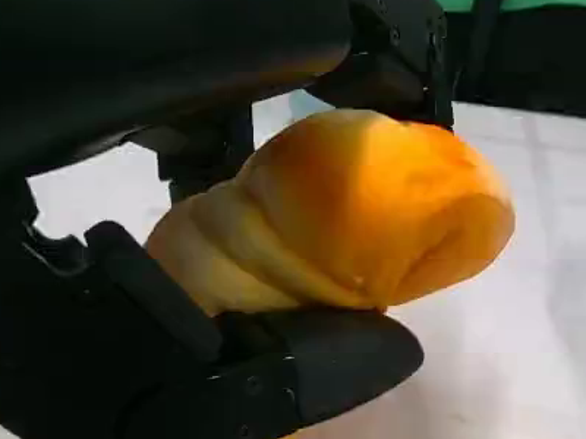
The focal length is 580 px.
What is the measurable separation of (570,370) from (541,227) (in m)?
0.112

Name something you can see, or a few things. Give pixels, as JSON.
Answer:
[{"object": "bread", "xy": [353, 211]}]

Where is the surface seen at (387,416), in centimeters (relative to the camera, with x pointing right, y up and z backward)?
(3.0, -6.2, -18.0)

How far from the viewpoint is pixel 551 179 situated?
348mm

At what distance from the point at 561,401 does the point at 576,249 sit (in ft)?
0.366

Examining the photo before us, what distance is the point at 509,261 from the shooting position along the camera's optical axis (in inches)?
10.33

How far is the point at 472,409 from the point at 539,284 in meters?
0.087

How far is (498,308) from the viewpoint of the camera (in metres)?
0.231

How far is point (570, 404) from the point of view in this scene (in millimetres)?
183

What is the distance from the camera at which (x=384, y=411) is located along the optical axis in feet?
0.597

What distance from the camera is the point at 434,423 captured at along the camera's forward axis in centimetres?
17.7

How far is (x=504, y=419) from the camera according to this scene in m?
0.178

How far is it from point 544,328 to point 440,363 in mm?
51

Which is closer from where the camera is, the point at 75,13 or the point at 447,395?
the point at 75,13

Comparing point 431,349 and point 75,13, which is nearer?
point 75,13

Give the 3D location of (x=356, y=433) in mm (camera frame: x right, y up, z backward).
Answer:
(19, -65, -174)

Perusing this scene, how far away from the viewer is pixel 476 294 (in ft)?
0.785
